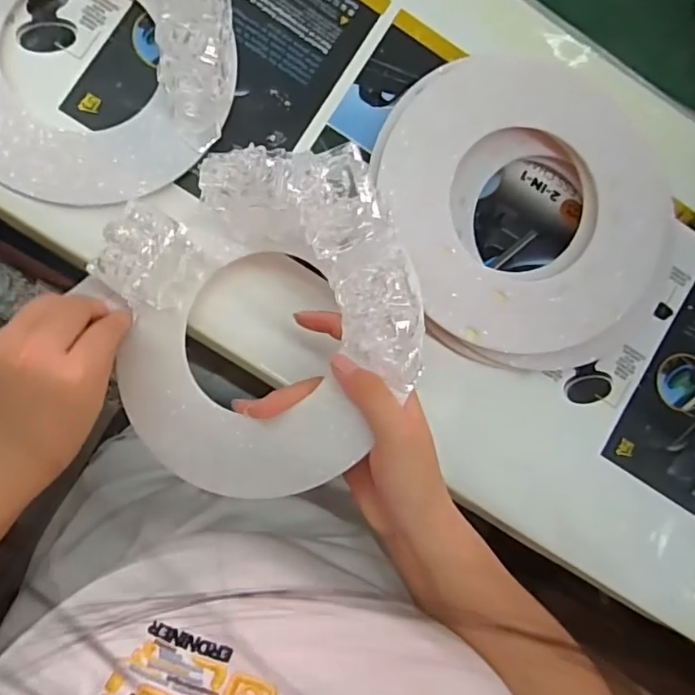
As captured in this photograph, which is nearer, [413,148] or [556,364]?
[413,148]

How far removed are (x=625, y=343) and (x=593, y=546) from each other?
153 millimetres

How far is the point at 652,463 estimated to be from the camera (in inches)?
16.43

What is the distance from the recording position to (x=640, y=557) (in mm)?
421

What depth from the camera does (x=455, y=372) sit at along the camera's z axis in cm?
40.6

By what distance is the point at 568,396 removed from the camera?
1.362ft

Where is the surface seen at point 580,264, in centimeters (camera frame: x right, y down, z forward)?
(15.4, -5.5, 37.3)

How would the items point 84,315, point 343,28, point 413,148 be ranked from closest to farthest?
point 84,315 < point 413,148 < point 343,28

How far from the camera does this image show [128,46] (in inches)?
14.93

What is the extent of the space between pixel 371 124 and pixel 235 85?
3.80 inches

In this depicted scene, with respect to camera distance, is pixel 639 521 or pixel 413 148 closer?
pixel 413 148

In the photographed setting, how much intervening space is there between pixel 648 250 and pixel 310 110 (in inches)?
9.91

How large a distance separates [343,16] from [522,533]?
0.395 m

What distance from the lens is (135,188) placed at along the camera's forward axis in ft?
1.221

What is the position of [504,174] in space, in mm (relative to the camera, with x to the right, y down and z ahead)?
(114, -126, 411)

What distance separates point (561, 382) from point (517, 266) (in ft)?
0.297

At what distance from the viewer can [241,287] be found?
1.210ft

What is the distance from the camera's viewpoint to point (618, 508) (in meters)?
0.417

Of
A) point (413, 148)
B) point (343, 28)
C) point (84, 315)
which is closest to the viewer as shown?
point (84, 315)

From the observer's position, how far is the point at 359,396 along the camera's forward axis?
30.9 cm

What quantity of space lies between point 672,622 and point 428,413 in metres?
0.245

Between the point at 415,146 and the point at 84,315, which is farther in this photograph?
the point at 415,146

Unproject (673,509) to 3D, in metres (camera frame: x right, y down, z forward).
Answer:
(0.240, 0.120, 0.416)
